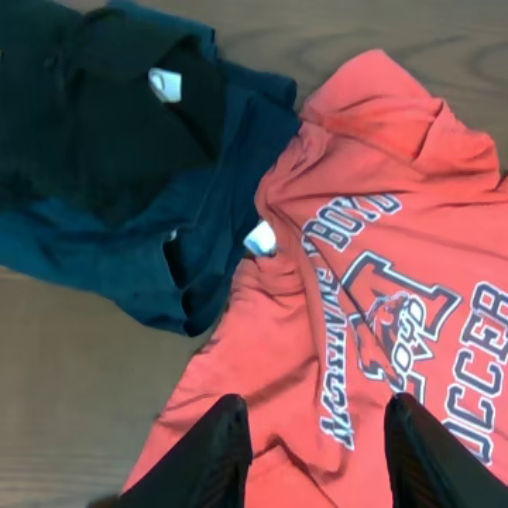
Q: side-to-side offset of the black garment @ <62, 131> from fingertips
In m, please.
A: left 0.183
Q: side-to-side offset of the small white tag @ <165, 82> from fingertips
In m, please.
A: left 0.124
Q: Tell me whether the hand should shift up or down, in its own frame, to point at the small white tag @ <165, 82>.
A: up
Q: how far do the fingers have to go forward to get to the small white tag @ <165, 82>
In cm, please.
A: 32.6
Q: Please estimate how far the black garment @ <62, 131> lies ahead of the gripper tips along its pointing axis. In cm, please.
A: 26.2
